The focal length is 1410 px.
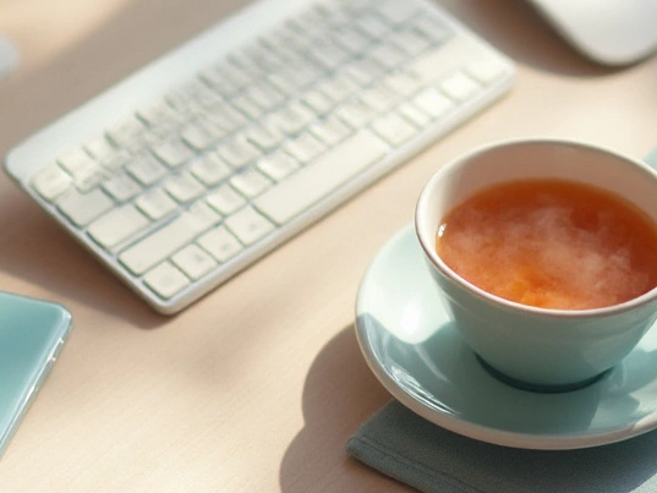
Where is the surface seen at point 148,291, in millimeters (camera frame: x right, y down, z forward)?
(-102, 26, 793)

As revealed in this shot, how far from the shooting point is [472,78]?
3.02 feet

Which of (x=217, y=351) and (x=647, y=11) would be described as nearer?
(x=217, y=351)

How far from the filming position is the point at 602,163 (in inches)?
29.1

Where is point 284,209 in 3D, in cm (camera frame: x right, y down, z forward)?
(-3, -2, 84)

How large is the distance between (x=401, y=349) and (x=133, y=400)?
15 cm

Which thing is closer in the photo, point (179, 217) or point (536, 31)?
point (179, 217)

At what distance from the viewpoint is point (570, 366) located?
0.70 meters

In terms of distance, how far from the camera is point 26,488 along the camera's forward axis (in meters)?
0.71

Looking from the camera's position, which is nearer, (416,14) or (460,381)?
(460,381)

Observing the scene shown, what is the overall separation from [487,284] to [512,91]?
0.26 metres

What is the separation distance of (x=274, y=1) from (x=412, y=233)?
0.76 ft

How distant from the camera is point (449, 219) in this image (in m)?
0.73

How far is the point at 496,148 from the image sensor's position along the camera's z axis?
0.74 metres

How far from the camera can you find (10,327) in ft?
2.52

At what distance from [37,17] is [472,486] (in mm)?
487

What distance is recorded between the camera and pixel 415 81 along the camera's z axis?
2.99 feet

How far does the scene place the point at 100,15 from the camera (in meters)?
0.99

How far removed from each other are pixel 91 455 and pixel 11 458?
4cm

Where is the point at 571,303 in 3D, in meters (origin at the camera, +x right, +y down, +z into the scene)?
(0.12, 0.03, 0.69)
